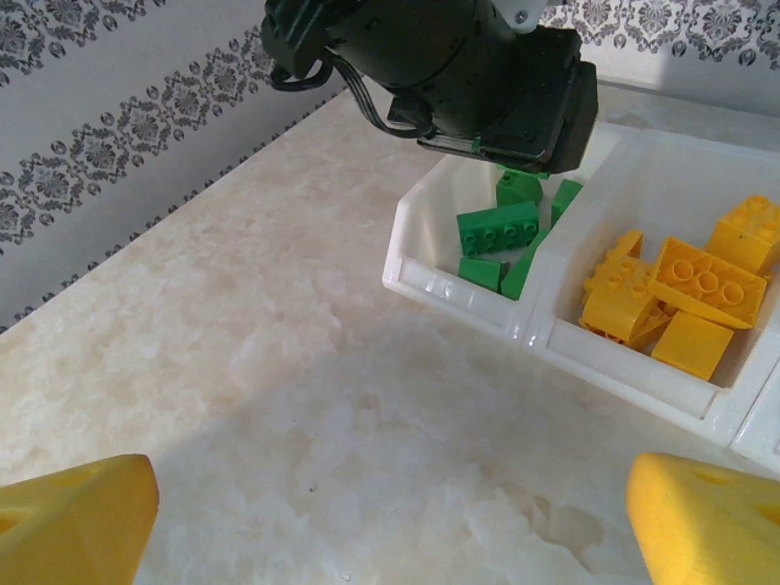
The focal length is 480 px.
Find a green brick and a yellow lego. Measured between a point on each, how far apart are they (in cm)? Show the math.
Green brick: at (510, 226), depth ~ 38.0 cm
Yellow lego: at (691, 279), depth ~ 28.2 cm
Offset across the image ~ 9.6 cm
Depth offset = 38.0 - 28.2 = 9.8 cm
Straight-line distance = sqrt(offset across the image**2 + depth offset**2) = sqrt(9.6**2 + 9.8**2) = 13.7 cm
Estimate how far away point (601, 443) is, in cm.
29.1
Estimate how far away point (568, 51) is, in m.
0.219
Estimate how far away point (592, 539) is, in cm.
26.0
